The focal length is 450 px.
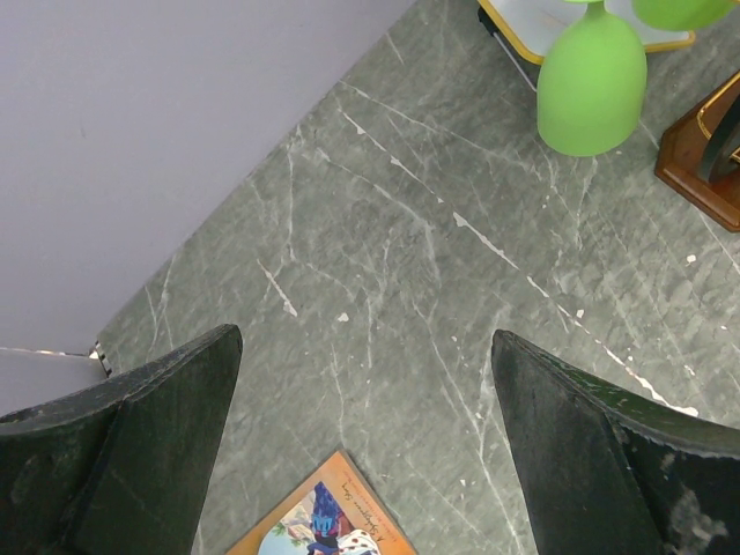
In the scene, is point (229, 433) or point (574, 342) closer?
point (574, 342)

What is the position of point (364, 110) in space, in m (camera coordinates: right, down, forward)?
(-0.006, -0.230, 0.610)

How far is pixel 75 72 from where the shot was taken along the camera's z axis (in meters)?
0.438

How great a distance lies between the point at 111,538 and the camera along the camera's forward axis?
0.256 ft

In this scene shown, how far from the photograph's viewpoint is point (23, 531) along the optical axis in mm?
61

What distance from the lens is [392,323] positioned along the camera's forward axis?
0.520 metres

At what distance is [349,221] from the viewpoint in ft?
1.888

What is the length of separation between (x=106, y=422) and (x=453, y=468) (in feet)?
1.431

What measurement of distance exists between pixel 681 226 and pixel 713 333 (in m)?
0.106

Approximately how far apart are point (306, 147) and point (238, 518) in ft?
1.581

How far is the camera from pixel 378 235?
555 mm

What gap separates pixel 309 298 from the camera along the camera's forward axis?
56.9 cm

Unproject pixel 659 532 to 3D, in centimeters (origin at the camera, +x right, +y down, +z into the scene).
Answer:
(4.2, 3.7, 6.5)

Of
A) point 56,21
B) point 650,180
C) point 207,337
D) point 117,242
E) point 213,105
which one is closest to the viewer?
point 207,337

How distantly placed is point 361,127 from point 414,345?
0.300 meters

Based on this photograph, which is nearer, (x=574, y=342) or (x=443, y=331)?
(x=574, y=342)

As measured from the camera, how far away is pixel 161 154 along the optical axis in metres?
0.556
